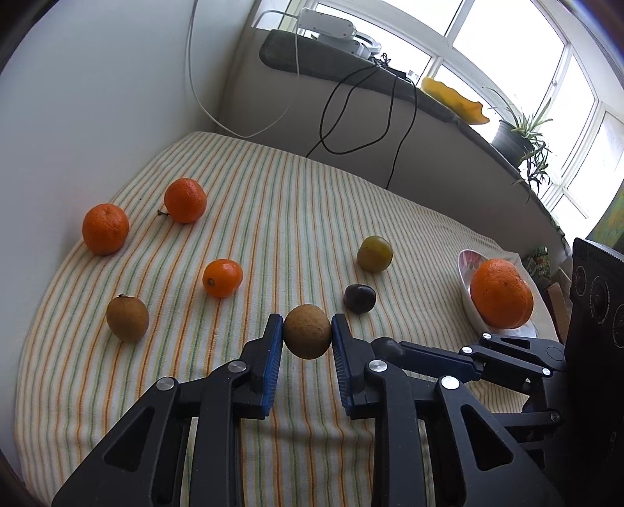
The round brown fruit seen at [306, 324] lies at roughly 11.0 centimetres from the camera.
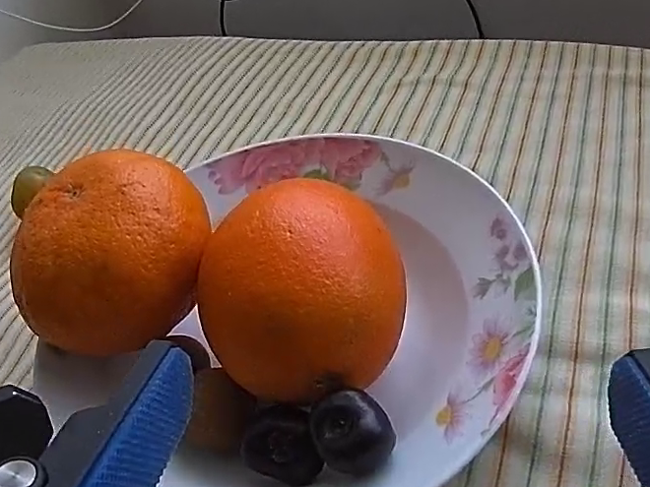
The small dark round plum-like fruit seen at [350, 428] lies at roughly 14.8 centimetres from the camera.
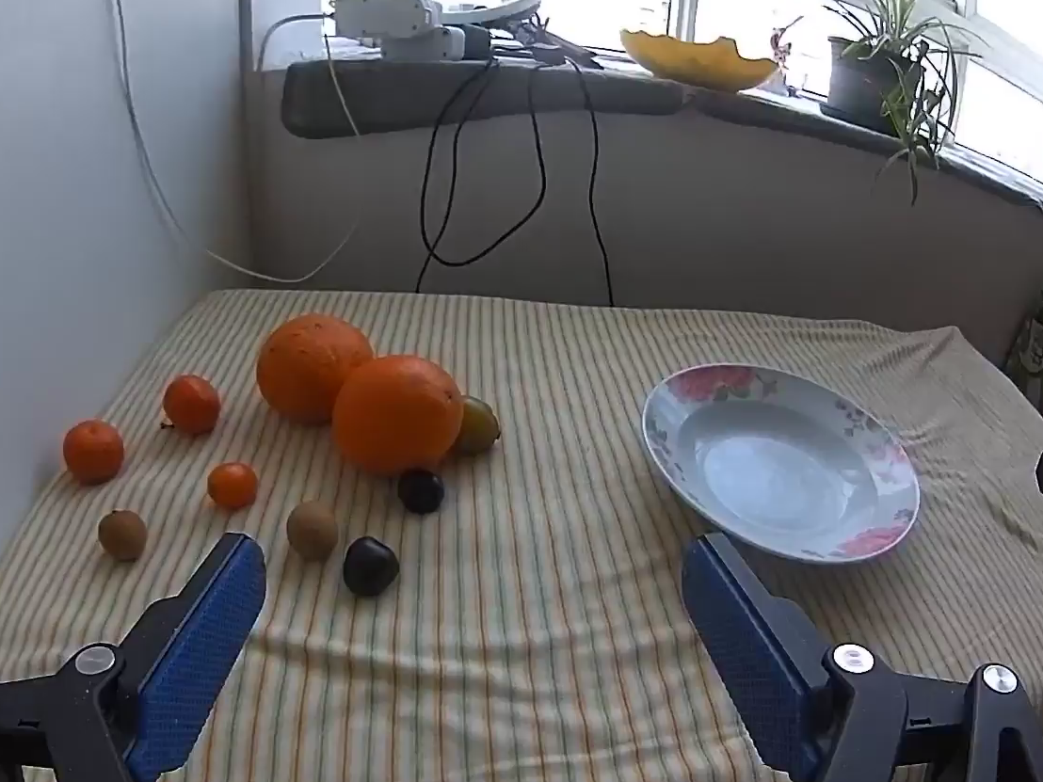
The striped cloth seen at [508, 742] lies at roughly 18.7 centimetres from the camera.
